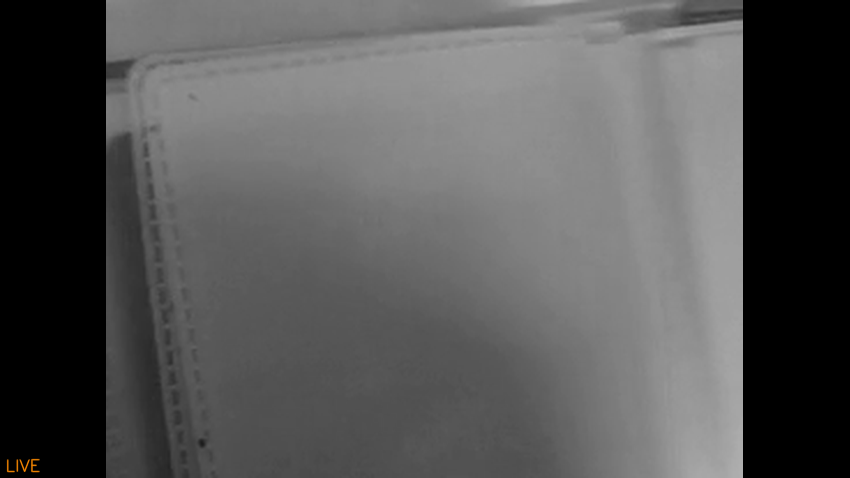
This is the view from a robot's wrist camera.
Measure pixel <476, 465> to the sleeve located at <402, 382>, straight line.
about 1.3 centimetres

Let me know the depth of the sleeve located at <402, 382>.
about 10.1 centimetres

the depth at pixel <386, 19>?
about 11.2 centimetres

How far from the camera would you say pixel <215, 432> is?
about 9.5 centimetres

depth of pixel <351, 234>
about 9.9 centimetres

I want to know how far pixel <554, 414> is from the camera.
about 10.6 centimetres

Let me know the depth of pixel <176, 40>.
about 10.5 centimetres

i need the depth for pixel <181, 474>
about 9.4 centimetres

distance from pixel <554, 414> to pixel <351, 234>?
about 3.2 centimetres

